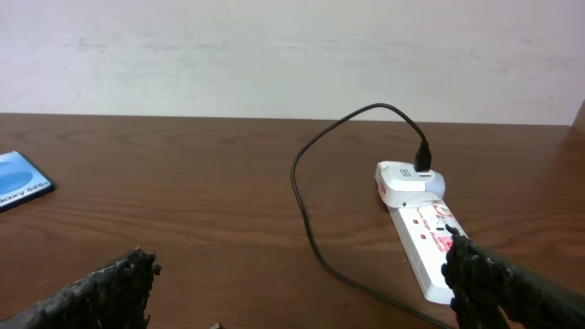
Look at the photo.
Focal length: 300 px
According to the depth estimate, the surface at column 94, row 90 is 58.3 cm from the camera.
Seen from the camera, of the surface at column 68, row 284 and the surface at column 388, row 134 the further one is the surface at column 388, row 134.
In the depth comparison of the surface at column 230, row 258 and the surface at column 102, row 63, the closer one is the surface at column 230, row 258.
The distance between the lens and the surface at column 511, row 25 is 50.7 cm.
